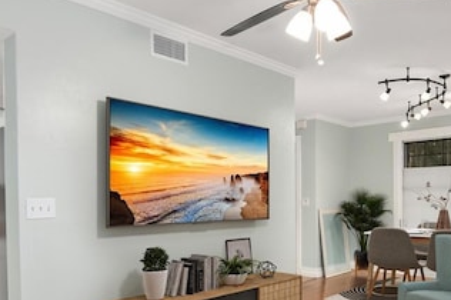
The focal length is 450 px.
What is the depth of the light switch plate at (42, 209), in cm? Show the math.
Edges: (25, 208), (55, 208)
True span ≈ 18.2 cm
Apparent span = 55 − 25 = 30 px
Distance from the camera = focal length × true span / apparent span = 450 × 18.2 / 30 = 273.0 cm
